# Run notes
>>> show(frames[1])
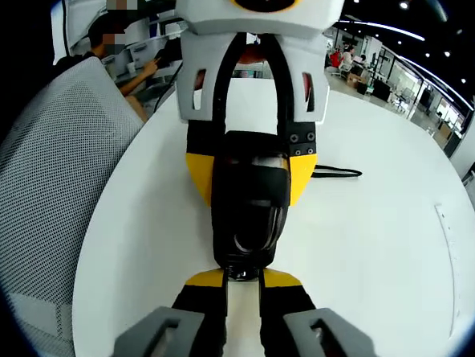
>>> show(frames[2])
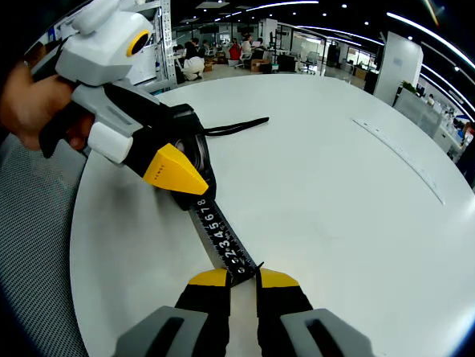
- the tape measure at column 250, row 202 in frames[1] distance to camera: 85 mm
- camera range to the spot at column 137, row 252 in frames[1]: 130 mm
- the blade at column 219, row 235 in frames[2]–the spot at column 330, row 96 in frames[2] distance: 533 mm
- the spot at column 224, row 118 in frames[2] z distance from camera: 300 mm
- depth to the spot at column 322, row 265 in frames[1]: 123 mm
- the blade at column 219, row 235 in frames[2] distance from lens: 130 mm
